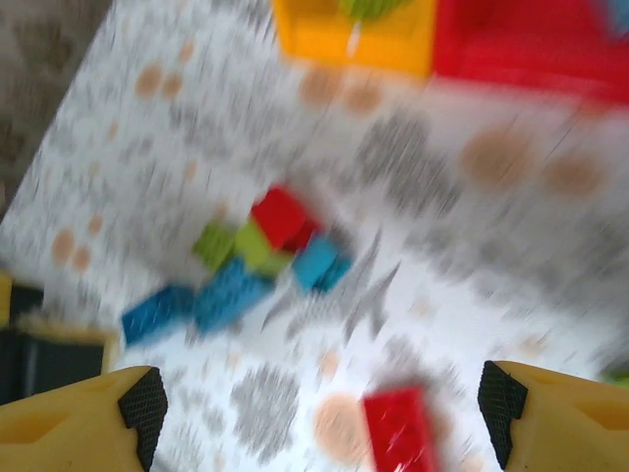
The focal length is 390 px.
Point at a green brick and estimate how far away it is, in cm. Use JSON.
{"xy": [212, 246], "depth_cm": 29.5}
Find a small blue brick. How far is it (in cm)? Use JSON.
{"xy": [311, 265], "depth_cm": 24.4}
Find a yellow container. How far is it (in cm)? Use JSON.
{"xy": [315, 31], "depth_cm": 26.2}
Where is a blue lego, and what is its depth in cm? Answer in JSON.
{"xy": [167, 307], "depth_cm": 30.0}
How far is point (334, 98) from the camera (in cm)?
29.7
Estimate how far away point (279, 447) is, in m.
0.26
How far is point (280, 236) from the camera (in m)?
0.26
